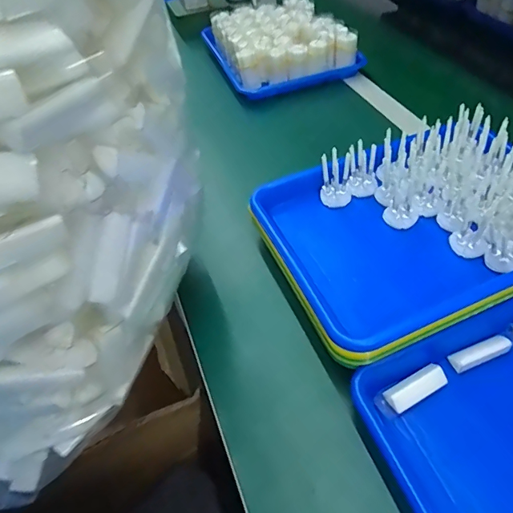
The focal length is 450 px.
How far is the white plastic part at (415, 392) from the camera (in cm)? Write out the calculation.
Endpoints: (388, 404), (443, 370)
Real span ≈ 5.7 cm
Apparent span = √((443 - 388)² + (404 - 370)²) = 65 px
Distance = focal length × real span / apparent span = 450 × 5.7 / 65 = 39.5 cm
